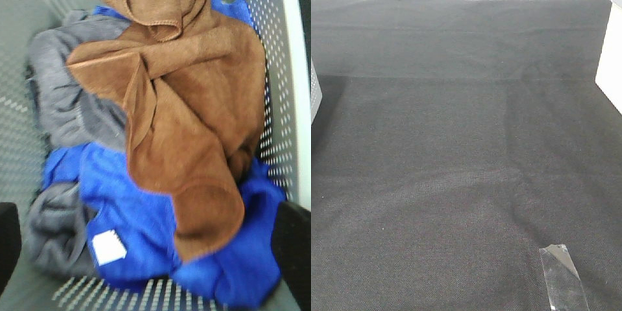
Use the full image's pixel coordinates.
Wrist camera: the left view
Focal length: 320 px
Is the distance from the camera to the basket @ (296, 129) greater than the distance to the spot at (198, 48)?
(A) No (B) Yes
A
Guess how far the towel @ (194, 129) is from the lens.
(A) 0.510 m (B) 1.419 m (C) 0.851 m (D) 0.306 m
D
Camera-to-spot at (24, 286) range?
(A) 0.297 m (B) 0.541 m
A
